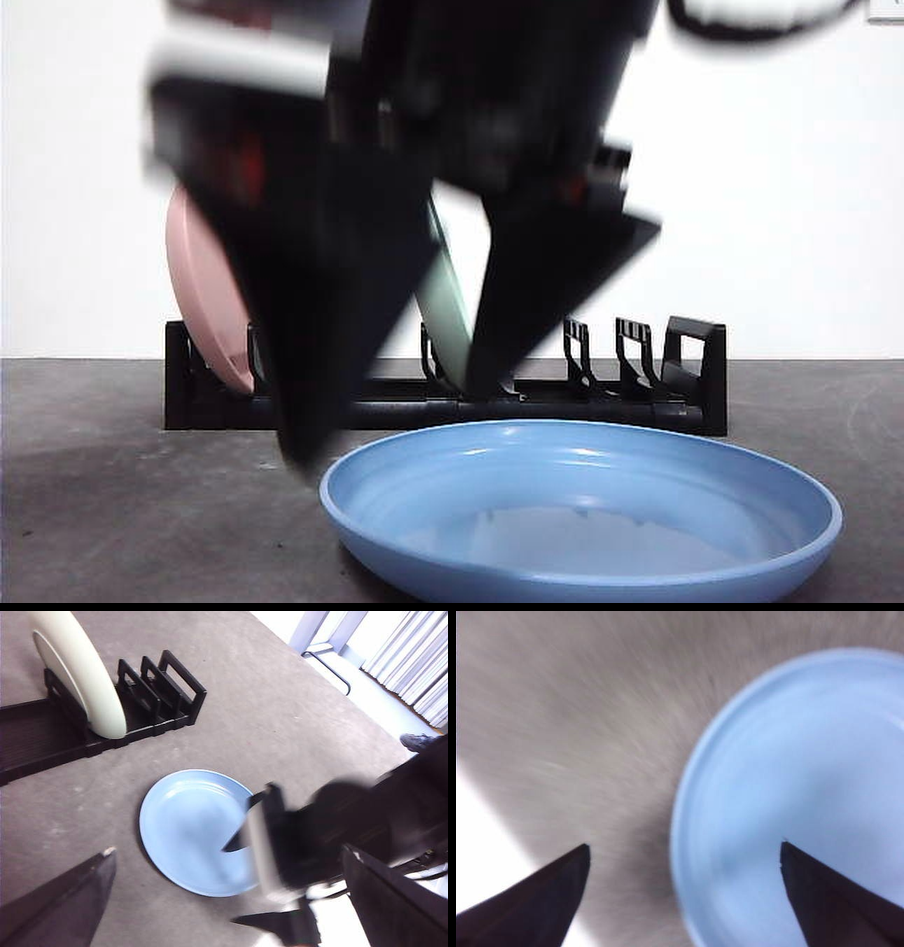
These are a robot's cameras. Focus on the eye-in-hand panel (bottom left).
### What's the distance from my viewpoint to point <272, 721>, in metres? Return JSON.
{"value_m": 0.722}

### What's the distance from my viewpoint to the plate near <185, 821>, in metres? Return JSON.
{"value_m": 0.463}

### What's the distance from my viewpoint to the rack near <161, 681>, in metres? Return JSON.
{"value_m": 0.566}

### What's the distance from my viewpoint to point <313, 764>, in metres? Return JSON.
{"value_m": 0.684}

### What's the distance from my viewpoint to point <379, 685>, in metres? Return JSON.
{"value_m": 3.423}

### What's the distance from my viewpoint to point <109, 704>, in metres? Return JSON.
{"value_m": 0.378}

